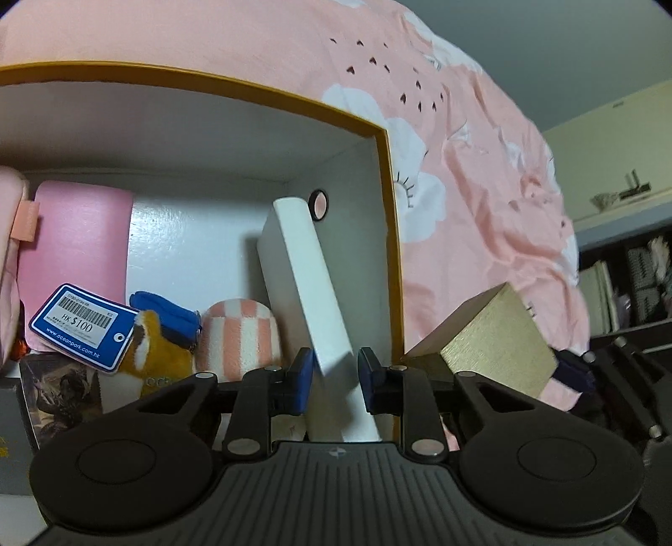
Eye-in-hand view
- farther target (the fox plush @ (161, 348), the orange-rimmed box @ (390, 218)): the orange-rimmed box
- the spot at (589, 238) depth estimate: 152.3 cm
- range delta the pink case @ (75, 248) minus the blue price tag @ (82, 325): 2.4 cm
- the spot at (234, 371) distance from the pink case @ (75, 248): 12.0 cm
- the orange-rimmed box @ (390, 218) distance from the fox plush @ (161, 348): 13.5 cm
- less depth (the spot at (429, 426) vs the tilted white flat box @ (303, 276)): the spot at (429, 426)
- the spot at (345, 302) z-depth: 20.0 cm
